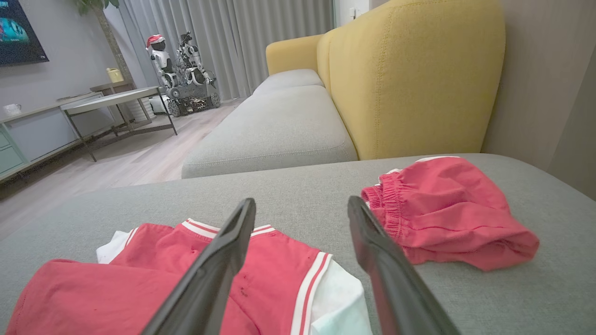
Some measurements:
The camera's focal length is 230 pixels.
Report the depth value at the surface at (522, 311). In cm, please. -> ~19.7 cm
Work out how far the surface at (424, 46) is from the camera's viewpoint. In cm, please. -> ~48.2 cm
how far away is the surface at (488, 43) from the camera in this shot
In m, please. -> ~0.472 m
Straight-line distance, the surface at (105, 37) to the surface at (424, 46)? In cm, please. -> ~392.8 cm
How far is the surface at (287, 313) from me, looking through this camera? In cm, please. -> ~21.8 cm
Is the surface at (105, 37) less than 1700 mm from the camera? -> no
